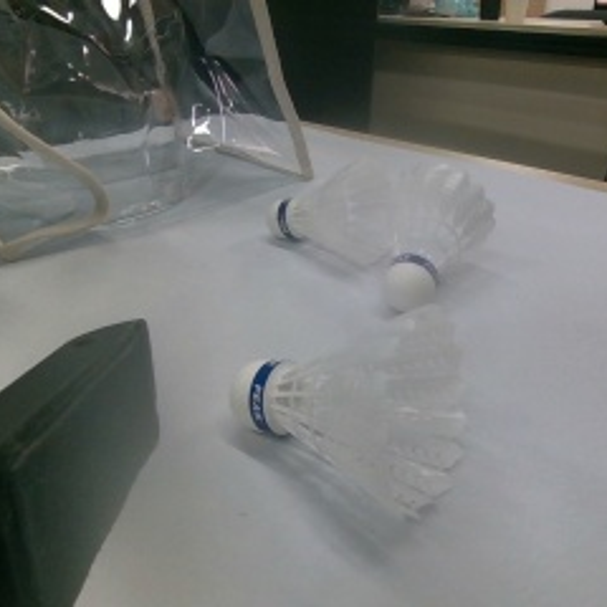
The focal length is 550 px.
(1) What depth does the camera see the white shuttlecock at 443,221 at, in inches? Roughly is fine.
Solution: Around 11 inches.
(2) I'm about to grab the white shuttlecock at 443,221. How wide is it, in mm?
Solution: Something like 45 millimetres.
